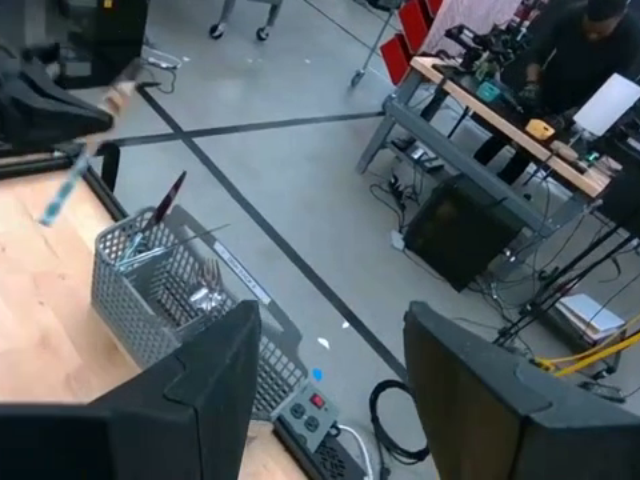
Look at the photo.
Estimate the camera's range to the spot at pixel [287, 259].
The depth is 209.8 centimetres.
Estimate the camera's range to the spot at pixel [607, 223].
The depth is 248.1 centimetres.
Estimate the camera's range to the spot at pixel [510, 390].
The depth is 6.6 centimetres.
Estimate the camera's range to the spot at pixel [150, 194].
The depth is 201.2 centimetres.
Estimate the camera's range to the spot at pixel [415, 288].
The depth is 235.2 centimetres.
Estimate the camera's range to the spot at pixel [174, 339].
The depth is 48.4 centimetres.
